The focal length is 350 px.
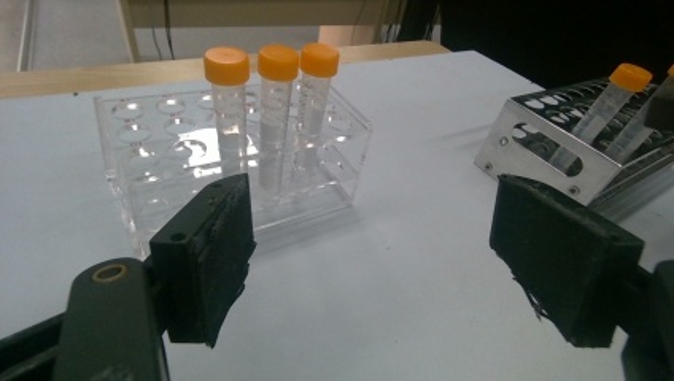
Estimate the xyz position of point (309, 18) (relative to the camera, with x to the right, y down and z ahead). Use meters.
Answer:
(-0.128, -0.806, 1.605)

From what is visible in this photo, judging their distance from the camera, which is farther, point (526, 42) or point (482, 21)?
point (482, 21)

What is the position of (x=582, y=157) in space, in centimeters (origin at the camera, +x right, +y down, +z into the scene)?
(18.9, -2.5, 26.3)

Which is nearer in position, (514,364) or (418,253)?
(514,364)

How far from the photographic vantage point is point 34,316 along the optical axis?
17.8 centimetres

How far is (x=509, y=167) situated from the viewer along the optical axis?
31.7 cm

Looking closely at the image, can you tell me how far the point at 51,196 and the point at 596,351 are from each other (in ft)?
1.229

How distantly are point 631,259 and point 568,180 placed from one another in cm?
25.0

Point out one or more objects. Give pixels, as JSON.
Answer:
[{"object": "clear rack", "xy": [145, 143]}]

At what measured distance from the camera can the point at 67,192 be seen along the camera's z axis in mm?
242

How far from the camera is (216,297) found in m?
0.073

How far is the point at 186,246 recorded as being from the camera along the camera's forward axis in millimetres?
63

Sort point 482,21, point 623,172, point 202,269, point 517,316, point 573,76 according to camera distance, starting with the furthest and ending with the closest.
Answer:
point 482,21
point 573,76
point 623,172
point 517,316
point 202,269

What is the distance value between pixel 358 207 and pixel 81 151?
0.226 m

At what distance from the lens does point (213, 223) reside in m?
0.073

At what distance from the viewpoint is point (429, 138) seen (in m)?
0.371

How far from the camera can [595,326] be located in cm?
7.0

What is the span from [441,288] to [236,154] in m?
0.158
